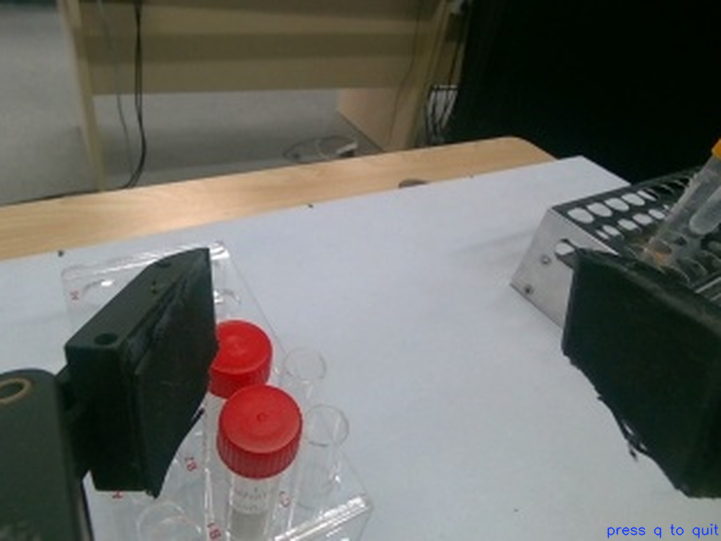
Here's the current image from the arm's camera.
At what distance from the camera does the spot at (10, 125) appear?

Around 177.5 cm.

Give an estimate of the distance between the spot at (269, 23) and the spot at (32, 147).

Around 98.0 cm.

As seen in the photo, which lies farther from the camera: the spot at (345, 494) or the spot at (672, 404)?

The spot at (345, 494).

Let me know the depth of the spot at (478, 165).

Around 61.1 cm.

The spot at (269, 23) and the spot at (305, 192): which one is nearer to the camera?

The spot at (305, 192).

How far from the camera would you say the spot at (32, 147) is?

Around 168.4 cm.

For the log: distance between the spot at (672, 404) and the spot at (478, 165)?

Around 56.6 cm.

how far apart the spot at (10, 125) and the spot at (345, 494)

Around 217.0 cm.

